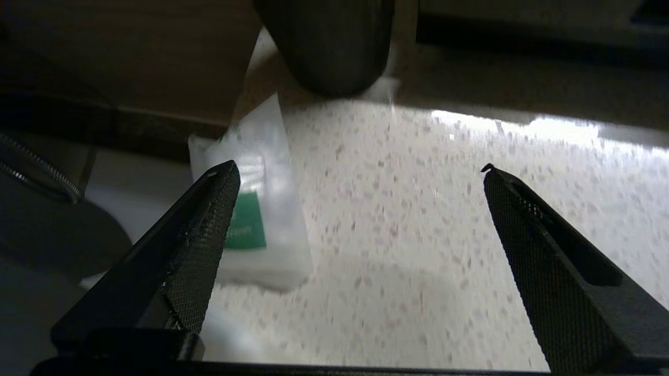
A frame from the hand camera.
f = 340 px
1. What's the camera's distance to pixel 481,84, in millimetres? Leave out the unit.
188
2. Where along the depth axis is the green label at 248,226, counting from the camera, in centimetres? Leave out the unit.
15.3
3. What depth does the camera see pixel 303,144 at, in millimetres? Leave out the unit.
194
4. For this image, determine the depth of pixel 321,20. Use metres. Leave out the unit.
0.133
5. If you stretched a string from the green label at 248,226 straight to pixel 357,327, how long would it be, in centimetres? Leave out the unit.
7.1
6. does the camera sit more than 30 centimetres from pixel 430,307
no
